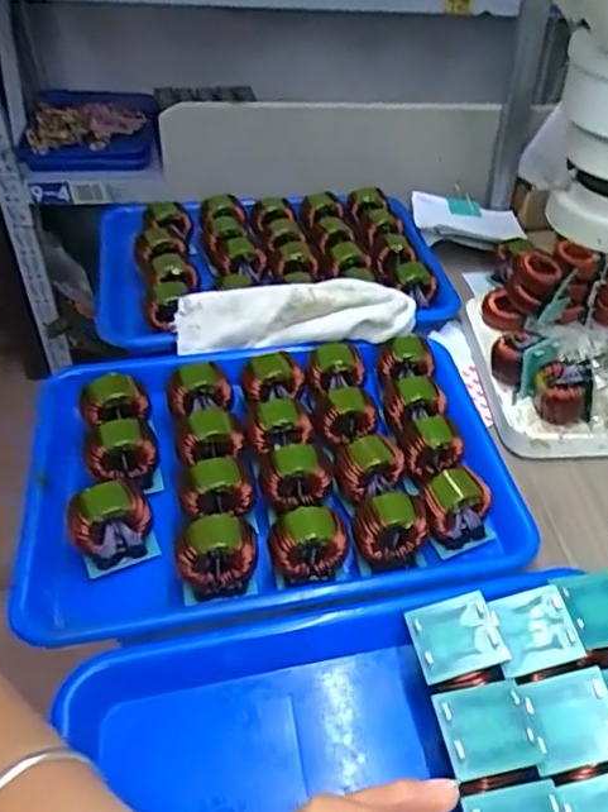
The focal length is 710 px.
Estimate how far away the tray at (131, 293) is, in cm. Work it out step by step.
Edges: (96, 309), (454, 286)
True span ≈ 35.9 cm
Span in the image = √((454 - 96)² + (309 - 286)²) = 359 px
Depth = focal length × true span / span in the image = 710 × 35.9 / 359 = 71.0 cm
